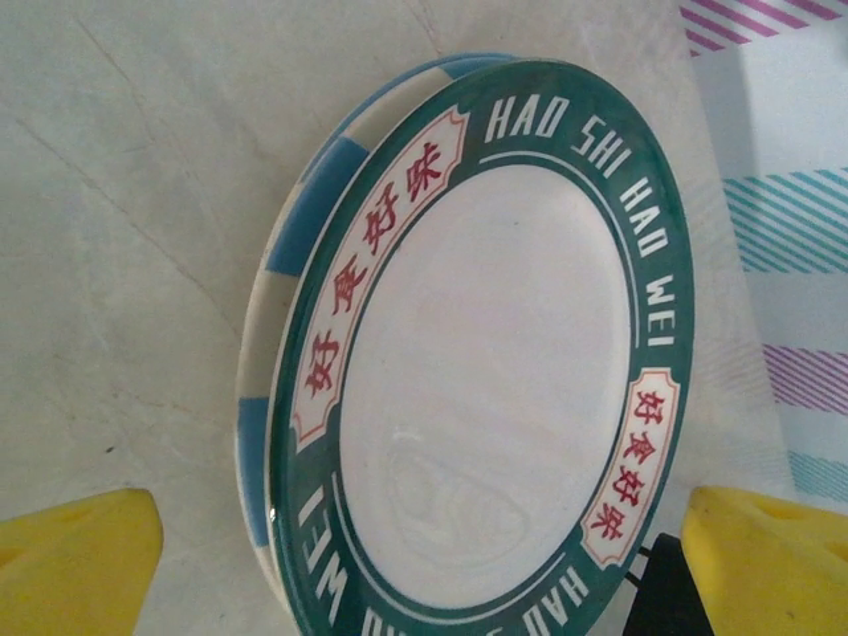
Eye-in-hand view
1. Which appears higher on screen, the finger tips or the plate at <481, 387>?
the plate at <481, 387>
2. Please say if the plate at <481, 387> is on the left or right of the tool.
right
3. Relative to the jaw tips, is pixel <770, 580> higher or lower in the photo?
lower
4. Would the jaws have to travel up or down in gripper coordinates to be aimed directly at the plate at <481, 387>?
down
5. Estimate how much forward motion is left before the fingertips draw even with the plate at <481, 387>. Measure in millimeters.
74
